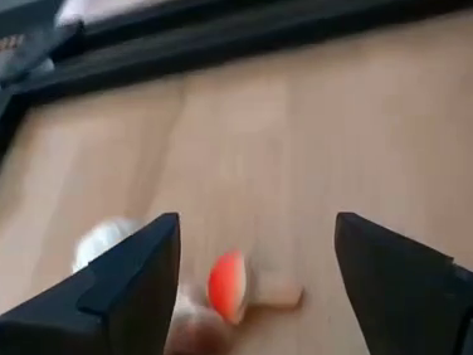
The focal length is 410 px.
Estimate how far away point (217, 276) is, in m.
0.152
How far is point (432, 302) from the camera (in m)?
0.068
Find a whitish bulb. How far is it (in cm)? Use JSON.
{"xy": [113, 229], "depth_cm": 16.4}
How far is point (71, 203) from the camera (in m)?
0.219
